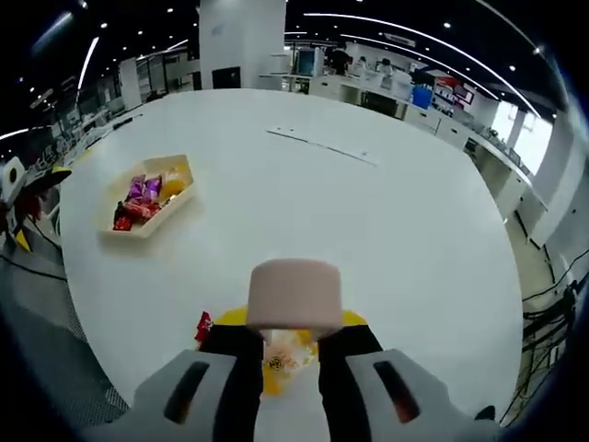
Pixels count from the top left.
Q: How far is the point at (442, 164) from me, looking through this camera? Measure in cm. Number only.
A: 46.6
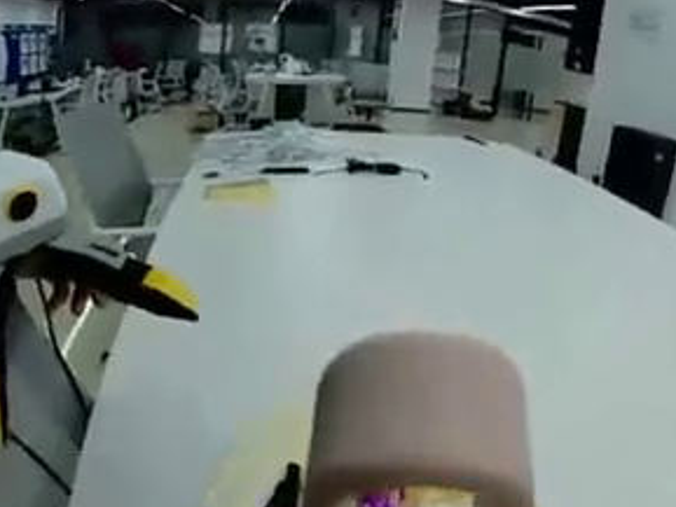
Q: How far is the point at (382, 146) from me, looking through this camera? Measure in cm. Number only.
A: 159.6
